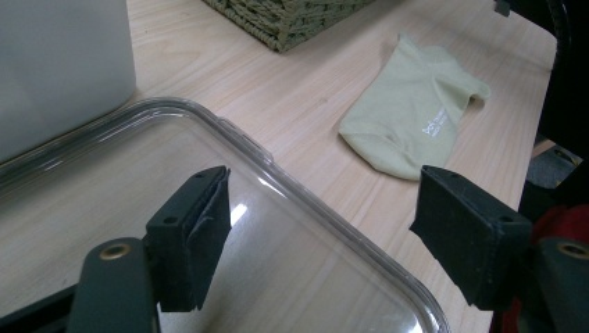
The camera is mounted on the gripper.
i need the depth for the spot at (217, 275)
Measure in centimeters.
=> The camera is 13.1 cm from the spot at (217, 275).
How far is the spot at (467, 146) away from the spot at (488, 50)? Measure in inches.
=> Just about 6.8 in.
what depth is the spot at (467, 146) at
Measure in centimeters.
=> 22.9 cm from the camera.
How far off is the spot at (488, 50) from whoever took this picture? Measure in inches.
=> 13.0 in.
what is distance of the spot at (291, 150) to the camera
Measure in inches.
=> About 7.2 in.
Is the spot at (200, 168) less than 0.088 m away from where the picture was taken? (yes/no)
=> no
